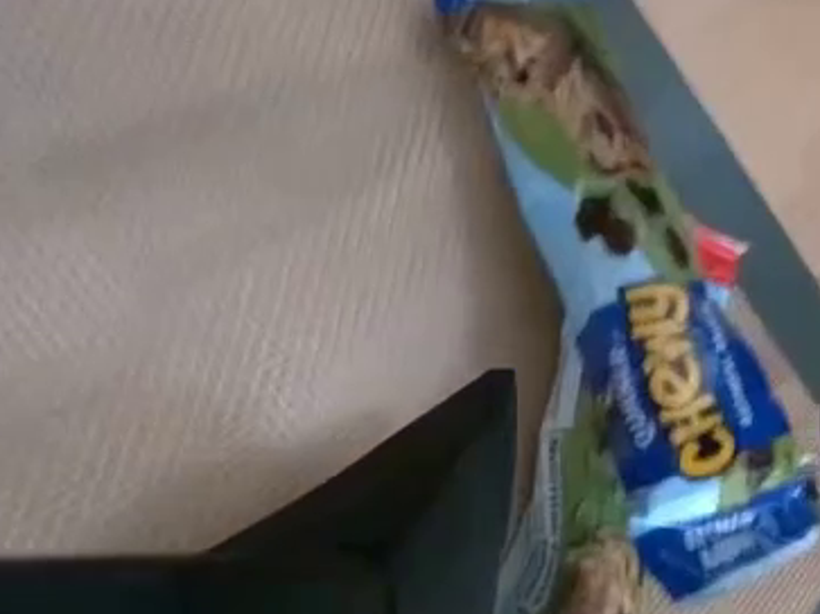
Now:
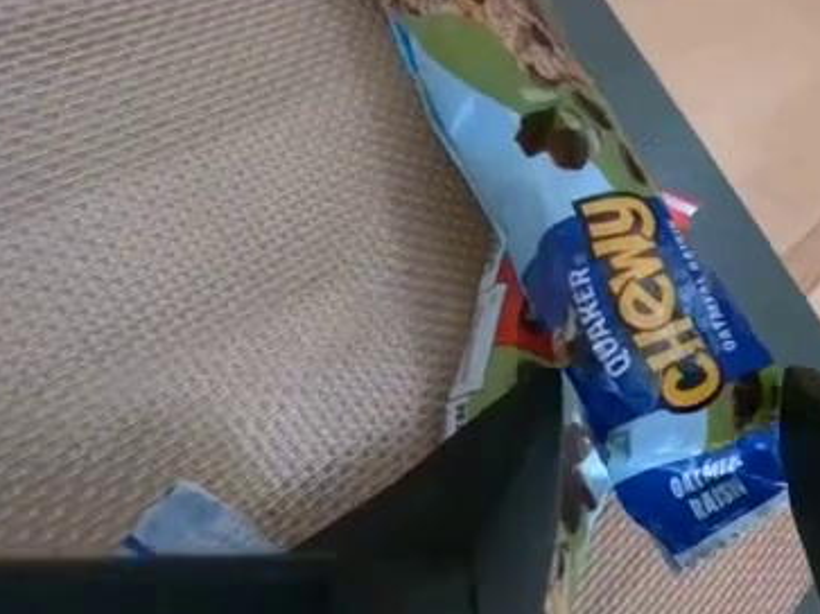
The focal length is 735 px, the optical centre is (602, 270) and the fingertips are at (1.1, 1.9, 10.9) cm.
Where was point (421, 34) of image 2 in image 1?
[499, 112]
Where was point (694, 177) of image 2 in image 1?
[735, 208]
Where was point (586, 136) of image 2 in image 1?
[634, 225]
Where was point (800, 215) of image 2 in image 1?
out of view
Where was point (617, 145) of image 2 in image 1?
[664, 230]
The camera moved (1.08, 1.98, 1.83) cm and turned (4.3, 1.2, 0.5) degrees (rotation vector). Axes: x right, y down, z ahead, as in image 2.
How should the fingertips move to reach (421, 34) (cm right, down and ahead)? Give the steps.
Match in image 1: (499, 112)
Lens distortion: small
Without the rotation = (499, 112) rotated by (-4.3, -1.2, -0.5) degrees = (484, 169)
Disparity in y = 169 − 34 = 135 px
Pixels from centre = 169 − 270 = -101 px
Depth = (focal length × move down − pixels from centre × move ahead) ÷ disparity = (735 × 1.98 − (-101) × 1.83) ÷ 135 = (1455.3 − (-184.83)) ÷ 135 = 1640.13 ÷ 135 = 12.1 cm
Right of the camera = (x − centre x) × depth ÷ focal length = (421 − 602) × 12.1 ÷ 735 = -3.0 cm
Down from the camera = (y − centre y) × depth ÷ focal length = (34 − 270) × 12.1 ÷ 735 = -3.9 cm
From the fingertips = (right, down, depth) − fingertips = (-3.0, -3.9, 12.1) − (1.1, 1.9, 10.9) = (-4.1, -5.8, 1.2) cm
Between the fingers? no
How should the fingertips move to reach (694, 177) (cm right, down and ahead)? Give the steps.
Match in image 1: (735, 208)
Lens distortion: small
Without the rotation = (735, 208) rotated by (-4.3, -1.2, -0.5) degrees = (718, 262)
Disparity in y = 262 − 177 = 85 px
Pixels from centre = 262 − 270 = -8 px
Depth = (focal length × move down − pixels from centre × move ahead) ÷ disparity = (735 × 1.98 − (-8) × 1.83) ÷ 85 = (1455.3 − (-14.64)) ÷ 85 = 1469.94 ÷ 85 = 17.3 cm
Right of the camera = (x − centre x) × depth ÷ focal length = (694 − 602) × 17.3 ÷ 735 = 2.2 cm
Down from the camera = (y − centre y) × depth ÷ focal length = (177 − 270) × 17.3 ÷ 735 = -2.2 cm
From the fingertips = (right, down, depth) − fingertips = (2.2, -2.2, 17.3) − (1.1, 1.9, 10.9) = (1.1, -4.1, 6.4) cm
Between the fingers? no
